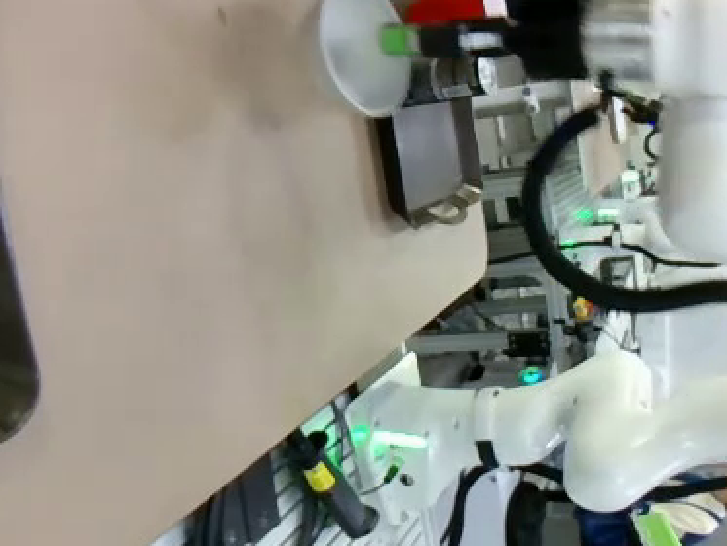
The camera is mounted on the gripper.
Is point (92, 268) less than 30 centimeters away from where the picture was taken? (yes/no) No
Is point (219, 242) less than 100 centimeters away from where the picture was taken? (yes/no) Yes
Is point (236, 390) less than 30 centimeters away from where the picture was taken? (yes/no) No
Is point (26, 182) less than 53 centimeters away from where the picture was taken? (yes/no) Yes
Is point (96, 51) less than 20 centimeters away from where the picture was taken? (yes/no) No
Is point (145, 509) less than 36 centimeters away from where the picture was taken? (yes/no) No
